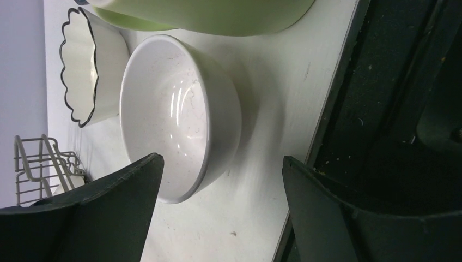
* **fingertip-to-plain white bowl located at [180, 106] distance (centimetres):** 8
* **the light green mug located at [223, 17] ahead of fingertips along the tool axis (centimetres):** 2
